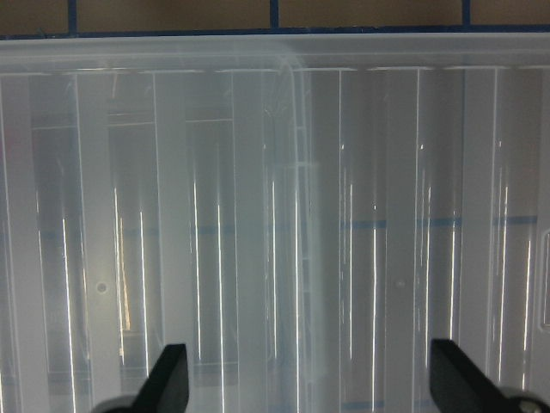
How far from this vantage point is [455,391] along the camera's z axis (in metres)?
0.124

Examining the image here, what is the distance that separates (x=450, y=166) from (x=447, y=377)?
0.424 m

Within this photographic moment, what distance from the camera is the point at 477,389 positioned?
11.1 centimetres

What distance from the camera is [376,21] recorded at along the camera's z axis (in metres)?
0.488

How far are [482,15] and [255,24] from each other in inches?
11.04

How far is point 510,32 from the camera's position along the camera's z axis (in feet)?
1.623

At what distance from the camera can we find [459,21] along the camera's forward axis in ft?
1.612

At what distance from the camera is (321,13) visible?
19.09 inches

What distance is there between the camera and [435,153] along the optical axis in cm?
50.4

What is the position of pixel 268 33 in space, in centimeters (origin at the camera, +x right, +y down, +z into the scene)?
(-1.0, -21.0, 48.5)

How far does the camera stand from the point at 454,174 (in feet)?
1.663

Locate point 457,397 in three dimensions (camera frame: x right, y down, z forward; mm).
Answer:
(56, 59, 123)

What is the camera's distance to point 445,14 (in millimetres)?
490

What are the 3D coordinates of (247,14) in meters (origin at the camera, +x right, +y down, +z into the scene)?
(-0.036, -0.232, 0.482)
